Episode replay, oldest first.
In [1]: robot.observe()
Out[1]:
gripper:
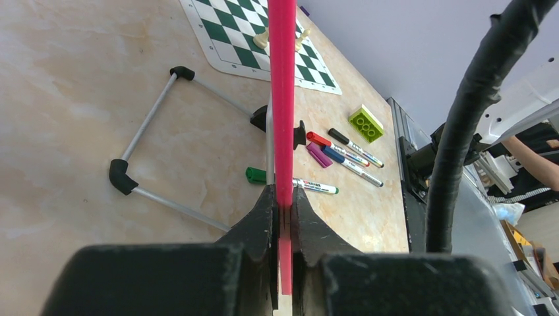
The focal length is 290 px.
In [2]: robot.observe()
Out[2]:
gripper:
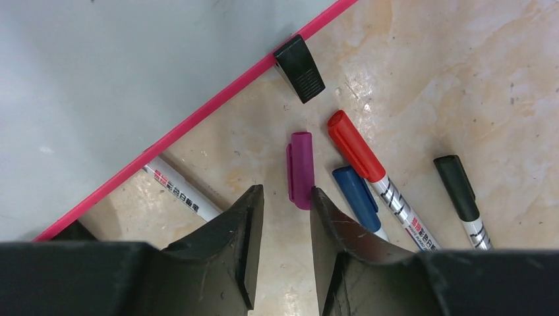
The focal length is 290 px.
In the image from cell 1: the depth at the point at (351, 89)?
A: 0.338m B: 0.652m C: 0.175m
B
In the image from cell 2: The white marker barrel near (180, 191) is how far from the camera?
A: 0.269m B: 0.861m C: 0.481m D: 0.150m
D
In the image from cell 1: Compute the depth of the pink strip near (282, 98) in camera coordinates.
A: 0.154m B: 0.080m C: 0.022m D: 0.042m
B
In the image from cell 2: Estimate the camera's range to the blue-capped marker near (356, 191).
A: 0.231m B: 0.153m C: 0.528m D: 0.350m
B
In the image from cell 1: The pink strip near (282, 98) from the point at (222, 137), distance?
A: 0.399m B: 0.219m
B
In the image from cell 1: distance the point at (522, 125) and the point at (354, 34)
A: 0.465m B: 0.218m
A
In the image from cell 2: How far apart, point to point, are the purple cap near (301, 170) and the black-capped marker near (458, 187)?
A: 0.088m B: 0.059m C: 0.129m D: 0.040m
A
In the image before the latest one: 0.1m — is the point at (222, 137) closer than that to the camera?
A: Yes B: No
B
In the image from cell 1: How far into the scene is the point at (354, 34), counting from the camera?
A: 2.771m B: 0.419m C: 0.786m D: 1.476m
C
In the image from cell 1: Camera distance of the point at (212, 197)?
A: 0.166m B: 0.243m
B
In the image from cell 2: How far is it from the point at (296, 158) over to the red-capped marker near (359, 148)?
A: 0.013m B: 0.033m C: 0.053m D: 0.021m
B
